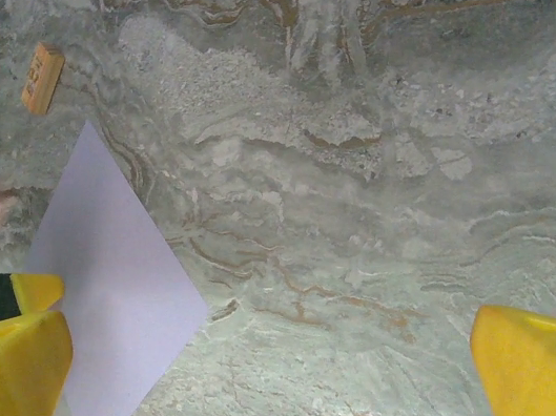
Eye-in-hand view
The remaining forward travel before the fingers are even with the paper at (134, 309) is 0.154m.
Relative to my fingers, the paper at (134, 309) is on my left.
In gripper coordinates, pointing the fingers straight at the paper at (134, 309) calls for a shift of 0.096m left and 0.141m down.
